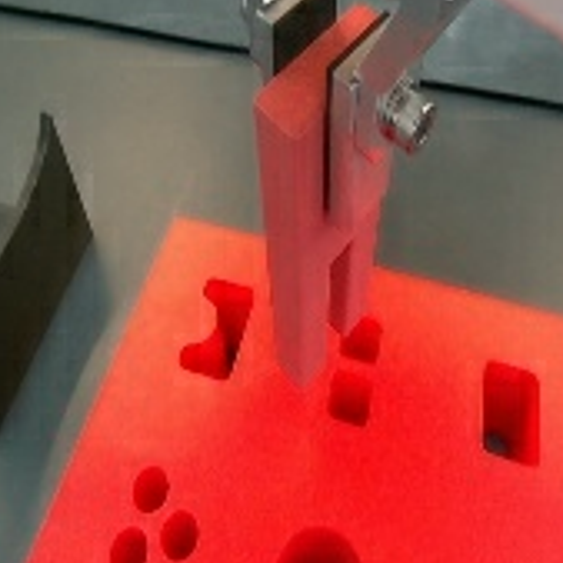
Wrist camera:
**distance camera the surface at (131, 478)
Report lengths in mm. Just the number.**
219

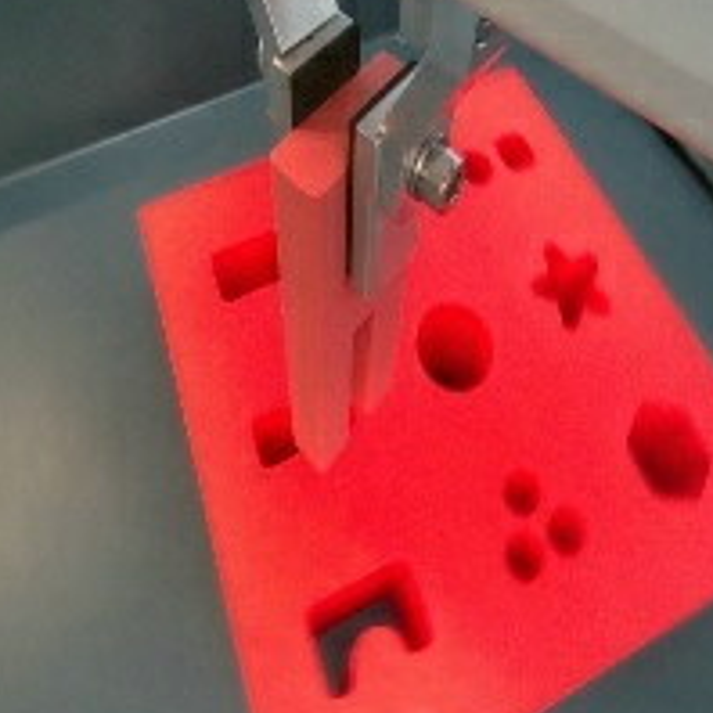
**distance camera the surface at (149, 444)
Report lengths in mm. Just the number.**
285

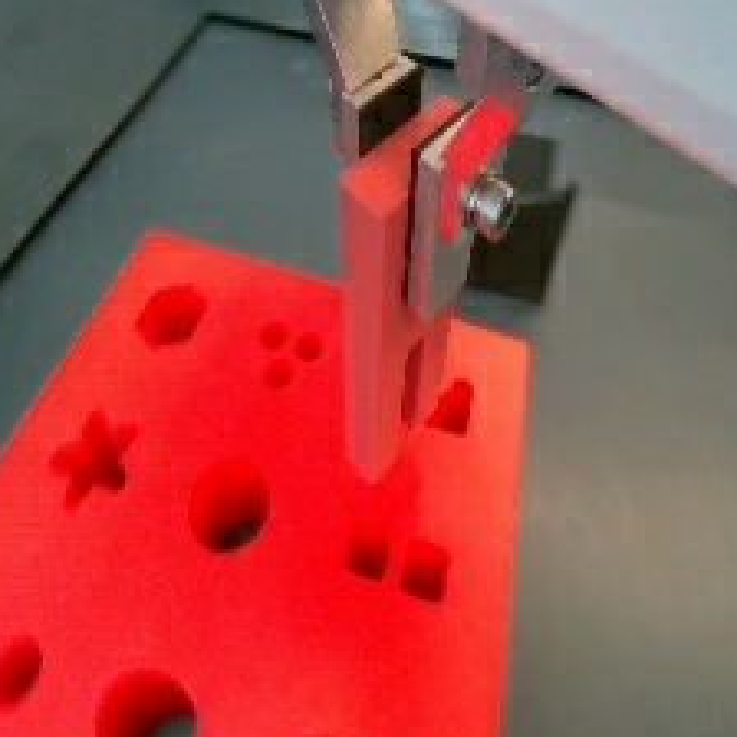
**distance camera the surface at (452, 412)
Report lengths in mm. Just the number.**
272

